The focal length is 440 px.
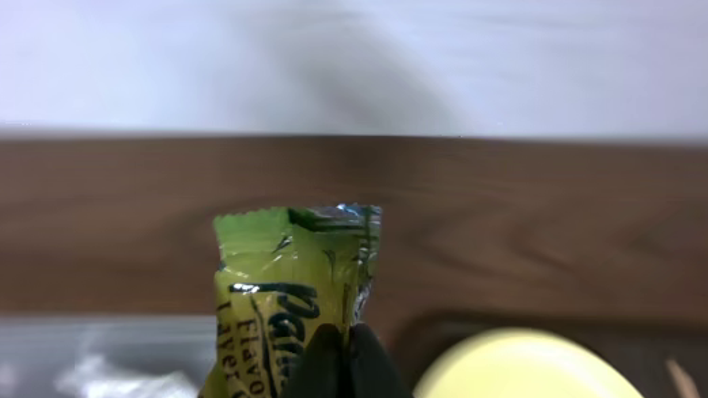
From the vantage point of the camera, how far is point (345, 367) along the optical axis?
0.252 feet

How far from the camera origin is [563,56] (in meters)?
0.331

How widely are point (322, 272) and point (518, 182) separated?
35.3cm

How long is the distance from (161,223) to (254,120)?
121mm

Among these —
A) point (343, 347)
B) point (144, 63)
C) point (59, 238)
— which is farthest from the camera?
point (59, 238)

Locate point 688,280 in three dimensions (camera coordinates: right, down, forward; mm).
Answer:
(278, 68, 376)

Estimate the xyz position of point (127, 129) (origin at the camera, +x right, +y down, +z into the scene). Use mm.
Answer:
(-212, -65, 402)

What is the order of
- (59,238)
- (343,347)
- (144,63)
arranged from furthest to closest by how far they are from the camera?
(59,238)
(144,63)
(343,347)

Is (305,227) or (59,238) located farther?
(59,238)

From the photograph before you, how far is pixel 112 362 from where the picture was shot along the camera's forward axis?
32.1 centimetres

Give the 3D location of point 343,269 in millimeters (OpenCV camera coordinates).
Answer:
(-2, 15, 95)

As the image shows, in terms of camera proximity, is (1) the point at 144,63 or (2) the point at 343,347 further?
(1) the point at 144,63

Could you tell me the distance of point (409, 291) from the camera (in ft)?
1.179

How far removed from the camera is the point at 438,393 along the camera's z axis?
0.312 m

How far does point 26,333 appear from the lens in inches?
12.87

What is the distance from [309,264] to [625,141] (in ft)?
1.441

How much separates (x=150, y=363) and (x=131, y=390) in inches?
0.99

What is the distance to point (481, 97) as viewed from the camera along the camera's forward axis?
14.59 inches

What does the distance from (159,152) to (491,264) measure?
1.028 feet

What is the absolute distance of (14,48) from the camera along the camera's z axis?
0.309 meters

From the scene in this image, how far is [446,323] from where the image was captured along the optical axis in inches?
13.72

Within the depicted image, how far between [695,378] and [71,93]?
0.536m
